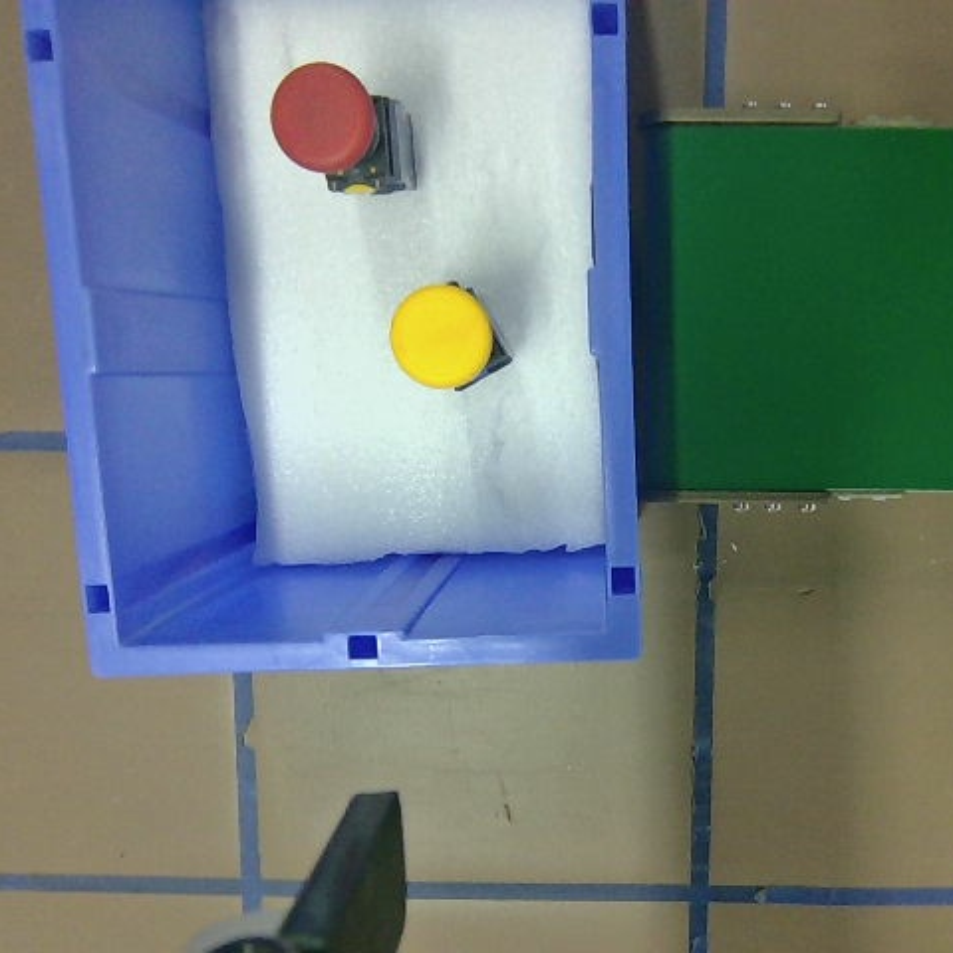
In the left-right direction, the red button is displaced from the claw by 116 millimetres to the left.
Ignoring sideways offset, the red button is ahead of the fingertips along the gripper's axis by 195 millimetres.
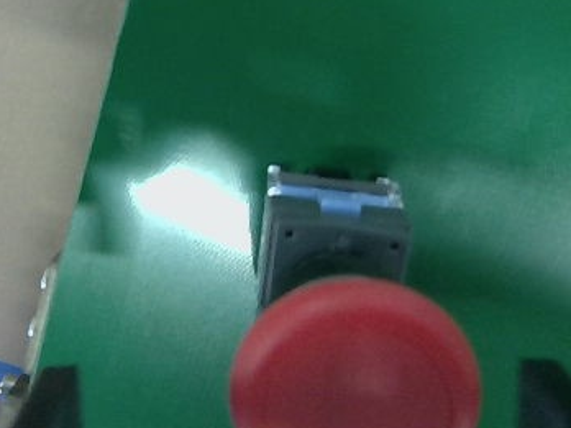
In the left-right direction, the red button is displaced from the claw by 12 millimetres to the right.
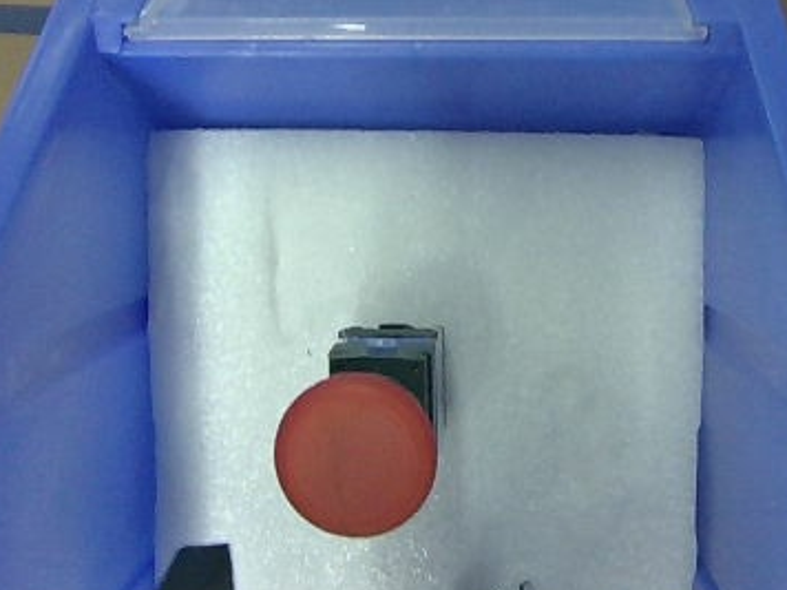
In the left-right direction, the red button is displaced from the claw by 37 millimetres to the left.
